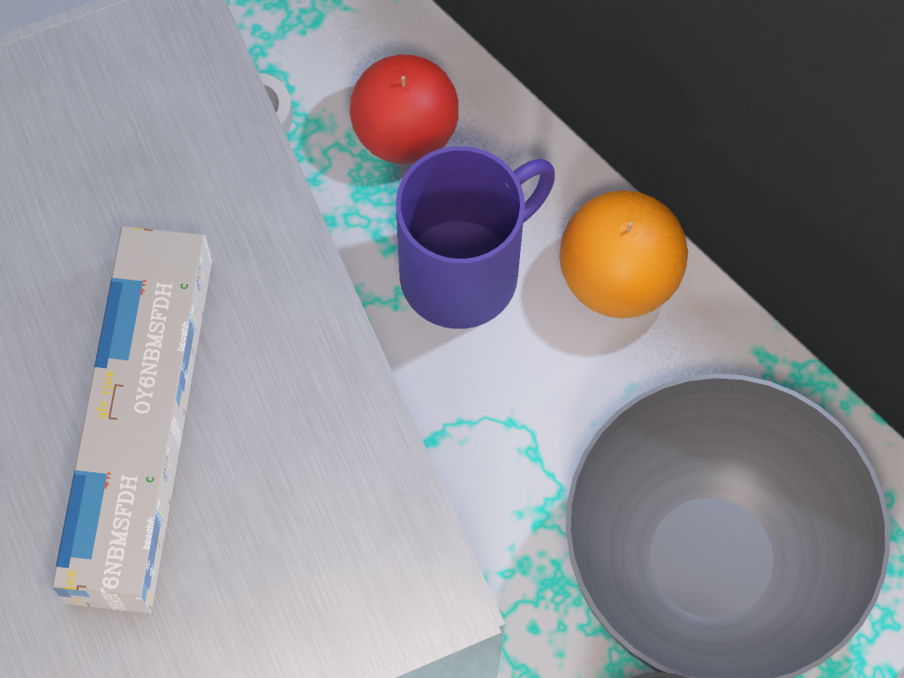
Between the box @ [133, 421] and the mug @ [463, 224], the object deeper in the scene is the mug.
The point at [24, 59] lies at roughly 110 centimetres from the camera.
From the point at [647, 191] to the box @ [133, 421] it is 76 centimetres.
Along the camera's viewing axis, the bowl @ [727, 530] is 124 centimetres out.
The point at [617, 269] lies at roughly 123 centimetres from the camera.
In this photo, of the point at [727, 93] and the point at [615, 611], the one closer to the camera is the point at [615, 611].
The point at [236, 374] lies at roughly 103 centimetres from the camera.
